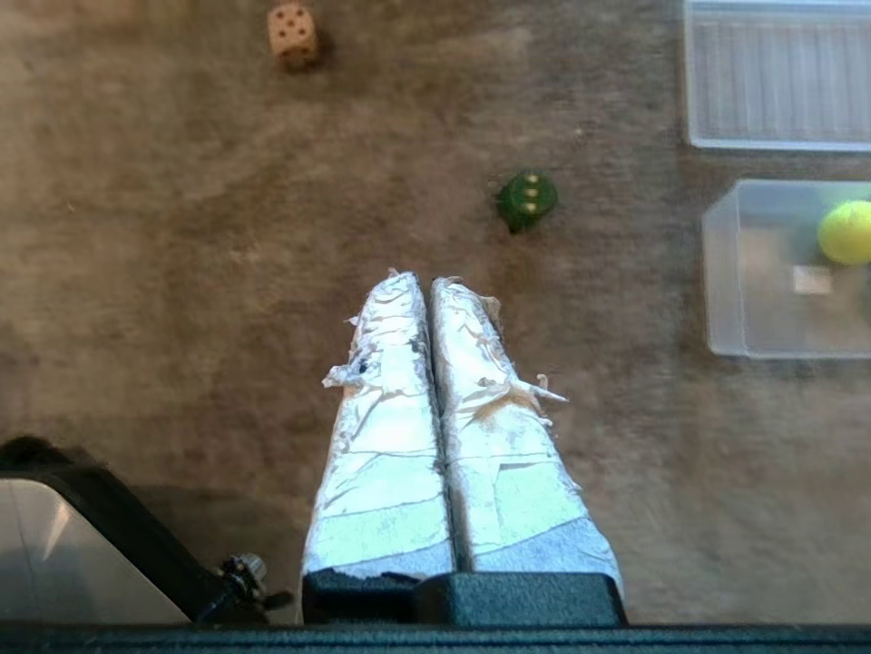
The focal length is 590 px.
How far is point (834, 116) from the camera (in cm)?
67.1
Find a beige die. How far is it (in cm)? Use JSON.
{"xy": [292, 35], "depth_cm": 63.7}
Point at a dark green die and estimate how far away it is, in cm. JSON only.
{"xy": [526, 200], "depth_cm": 61.1}
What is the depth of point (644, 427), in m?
0.641
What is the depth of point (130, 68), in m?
0.686
